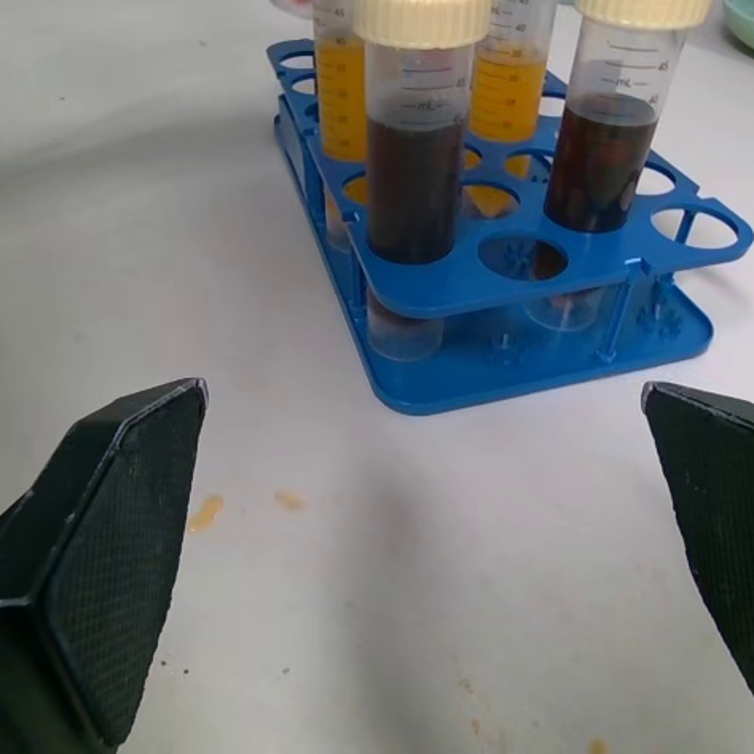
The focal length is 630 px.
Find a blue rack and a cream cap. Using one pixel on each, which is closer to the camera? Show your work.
Blue rack: pixel (498, 354), depth ≈ 21.7 cm
Cream cap: pixel (413, 19), depth ≈ 14.4 cm
Comparison: 14.4 < 21.7
Closer to the camera: cream cap
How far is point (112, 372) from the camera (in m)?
0.227
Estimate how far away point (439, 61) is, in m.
0.151
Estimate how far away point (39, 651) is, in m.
0.057
